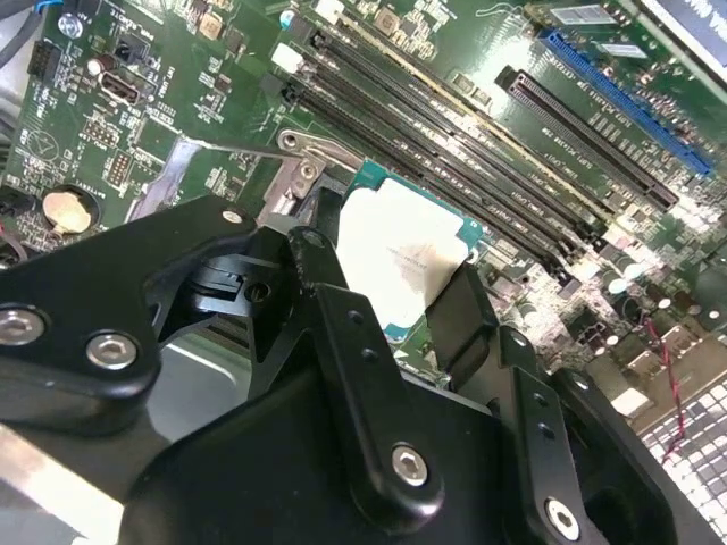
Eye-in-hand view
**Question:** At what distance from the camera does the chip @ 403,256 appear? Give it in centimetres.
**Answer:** 14.4 cm.

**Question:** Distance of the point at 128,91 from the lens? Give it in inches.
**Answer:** 6.4 in.

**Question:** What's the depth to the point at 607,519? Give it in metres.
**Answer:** 0.092 m.

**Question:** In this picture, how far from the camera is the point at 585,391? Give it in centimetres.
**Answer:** 11.0 cm.

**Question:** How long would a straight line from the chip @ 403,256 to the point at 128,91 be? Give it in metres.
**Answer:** 0.118 m.

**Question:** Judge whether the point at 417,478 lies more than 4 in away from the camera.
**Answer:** No.

